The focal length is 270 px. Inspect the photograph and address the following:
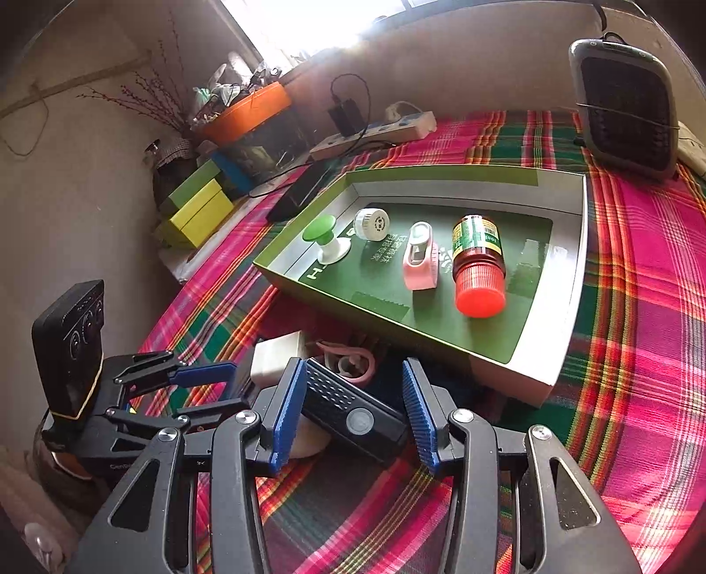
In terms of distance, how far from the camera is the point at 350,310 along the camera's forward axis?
0.498 feet

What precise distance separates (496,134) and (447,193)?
0.174 meters

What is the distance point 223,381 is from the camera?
0.204 m

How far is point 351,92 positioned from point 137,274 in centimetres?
101.6

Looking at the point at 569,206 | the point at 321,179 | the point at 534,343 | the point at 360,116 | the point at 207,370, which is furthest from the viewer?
the point at 360,116

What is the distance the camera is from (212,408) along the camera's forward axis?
0.496 feet

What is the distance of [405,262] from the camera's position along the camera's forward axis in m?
0.167

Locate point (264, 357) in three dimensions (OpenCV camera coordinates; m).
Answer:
(-0.060, 0.042, 0.177)

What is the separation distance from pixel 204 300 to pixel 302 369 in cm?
29.3

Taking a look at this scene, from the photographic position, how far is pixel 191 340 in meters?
0.290

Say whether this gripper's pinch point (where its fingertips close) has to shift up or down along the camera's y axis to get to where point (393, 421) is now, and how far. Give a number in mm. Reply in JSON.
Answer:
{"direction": "down", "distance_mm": 19}

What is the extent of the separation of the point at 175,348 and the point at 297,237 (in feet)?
0.728

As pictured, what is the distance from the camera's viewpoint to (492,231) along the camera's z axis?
5.47 inches

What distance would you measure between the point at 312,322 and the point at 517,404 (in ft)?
0.504

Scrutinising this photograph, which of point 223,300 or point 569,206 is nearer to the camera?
point 569,206

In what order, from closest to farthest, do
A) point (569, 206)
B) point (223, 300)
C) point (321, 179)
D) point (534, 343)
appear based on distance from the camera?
point (534, 343) < point (569, 206) < point (223, 300) < point (321, 179)

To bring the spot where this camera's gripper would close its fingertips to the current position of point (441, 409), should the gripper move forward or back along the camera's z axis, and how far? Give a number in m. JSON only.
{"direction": "back", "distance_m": 0.047}

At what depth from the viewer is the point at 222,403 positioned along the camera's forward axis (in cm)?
15.6

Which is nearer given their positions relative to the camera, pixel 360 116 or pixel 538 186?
pixel 538 186

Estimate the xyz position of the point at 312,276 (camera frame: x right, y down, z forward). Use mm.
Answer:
(-35, -18, 240)

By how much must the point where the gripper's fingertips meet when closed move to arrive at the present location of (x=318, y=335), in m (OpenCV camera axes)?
(-0.025, -0.008, 0.066)

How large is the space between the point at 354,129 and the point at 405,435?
48.8 cm

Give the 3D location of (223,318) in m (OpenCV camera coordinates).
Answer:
(-0.142, 0.025, 0.279)

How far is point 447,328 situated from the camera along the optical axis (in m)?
0.149

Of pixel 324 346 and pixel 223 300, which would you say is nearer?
pixel 324 346

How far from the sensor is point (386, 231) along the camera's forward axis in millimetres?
225

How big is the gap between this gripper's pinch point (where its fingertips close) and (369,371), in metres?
0.012
